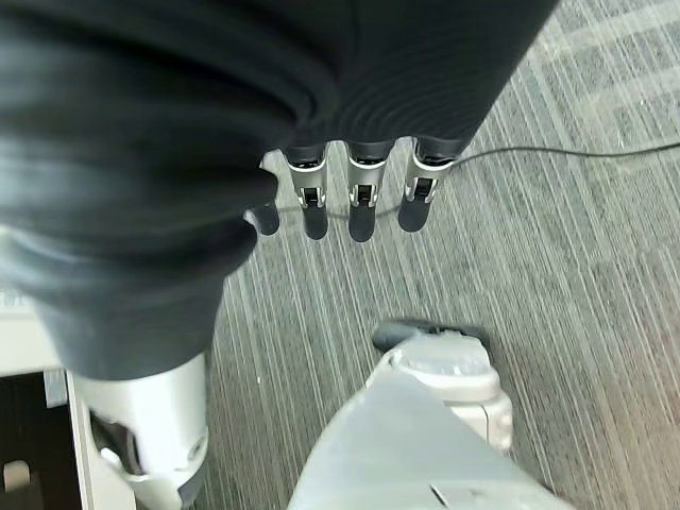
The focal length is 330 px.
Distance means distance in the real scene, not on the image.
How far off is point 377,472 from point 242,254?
0.150m

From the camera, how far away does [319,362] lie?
0.659m

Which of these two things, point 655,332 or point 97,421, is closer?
point 97,421

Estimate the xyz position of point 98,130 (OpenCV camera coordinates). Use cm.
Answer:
(-3.2, -2.0, 4.8)

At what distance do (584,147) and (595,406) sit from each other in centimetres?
42.7

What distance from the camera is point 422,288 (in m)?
0.617

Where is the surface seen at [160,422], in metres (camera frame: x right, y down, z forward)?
(-0.037, 0.034, 0.076)

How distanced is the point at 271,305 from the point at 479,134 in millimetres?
507

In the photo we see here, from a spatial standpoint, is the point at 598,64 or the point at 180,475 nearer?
the point at 180,475

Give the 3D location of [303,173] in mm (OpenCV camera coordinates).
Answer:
(-9, -41, 140)

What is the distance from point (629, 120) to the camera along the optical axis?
1.799 feet

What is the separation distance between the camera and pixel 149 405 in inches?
2.89

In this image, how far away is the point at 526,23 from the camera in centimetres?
6.1

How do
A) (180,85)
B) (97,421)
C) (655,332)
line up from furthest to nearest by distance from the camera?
(655,332)
(97,421)
(180,85)

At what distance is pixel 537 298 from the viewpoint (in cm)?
57.0

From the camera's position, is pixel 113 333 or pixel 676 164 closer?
pixel 113 333

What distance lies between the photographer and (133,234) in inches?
2.20

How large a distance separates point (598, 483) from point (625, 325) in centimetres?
25.8

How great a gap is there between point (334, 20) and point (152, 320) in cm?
6.1

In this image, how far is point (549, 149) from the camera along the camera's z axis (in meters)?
0.575

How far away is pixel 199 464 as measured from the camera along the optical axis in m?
0.093

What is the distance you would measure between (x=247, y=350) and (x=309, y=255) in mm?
237

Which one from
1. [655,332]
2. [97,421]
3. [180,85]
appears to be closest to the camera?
[180,85]
